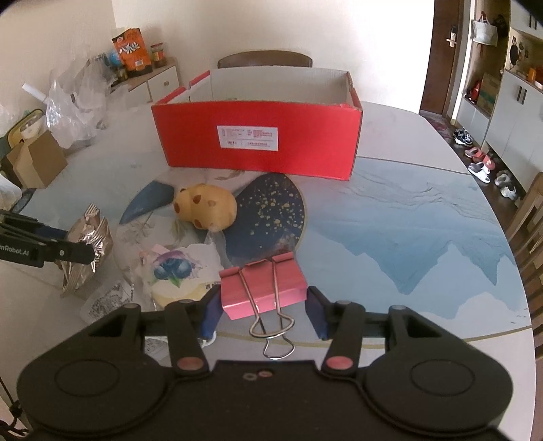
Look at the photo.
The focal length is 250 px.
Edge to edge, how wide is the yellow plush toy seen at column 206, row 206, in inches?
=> Roughly 1.9 inches
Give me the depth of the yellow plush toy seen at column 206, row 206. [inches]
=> Roughly 9.9 inches
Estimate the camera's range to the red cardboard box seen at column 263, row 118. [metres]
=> Roughly 0.289 metres
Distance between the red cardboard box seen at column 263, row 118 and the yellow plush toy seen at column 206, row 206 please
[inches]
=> Roughly 5.2 inches
